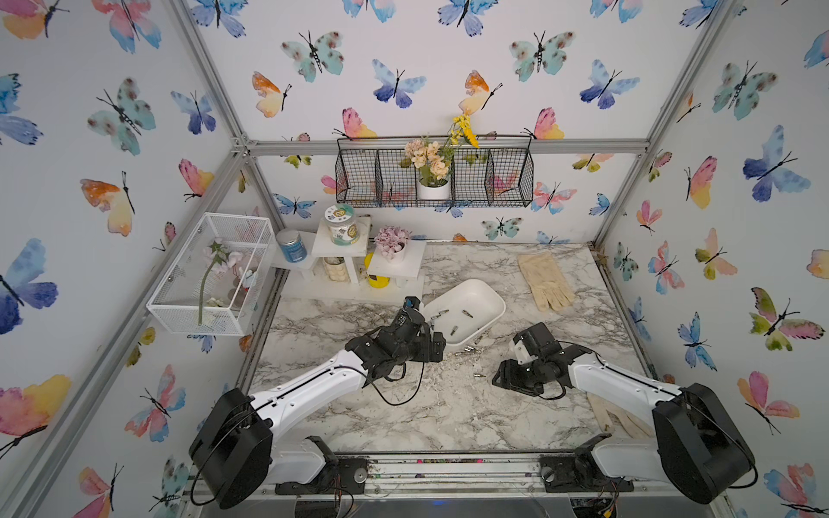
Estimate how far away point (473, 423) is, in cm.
83.3
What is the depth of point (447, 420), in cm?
83.9
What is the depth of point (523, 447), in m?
0.800
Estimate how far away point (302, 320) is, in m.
1.025
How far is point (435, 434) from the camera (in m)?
0.818
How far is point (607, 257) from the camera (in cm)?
123.3
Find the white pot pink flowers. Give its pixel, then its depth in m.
(392, 241), 0.885 m
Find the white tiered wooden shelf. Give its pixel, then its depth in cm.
(357, 273), 107.0 cm
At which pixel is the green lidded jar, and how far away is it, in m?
(343, 228), 0.859 m
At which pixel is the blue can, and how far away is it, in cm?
(293, 248), 92.1 cm
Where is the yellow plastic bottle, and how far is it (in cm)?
(377, 282), 105.2 cm
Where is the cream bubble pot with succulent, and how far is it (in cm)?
(336, 267), 105.2 cm
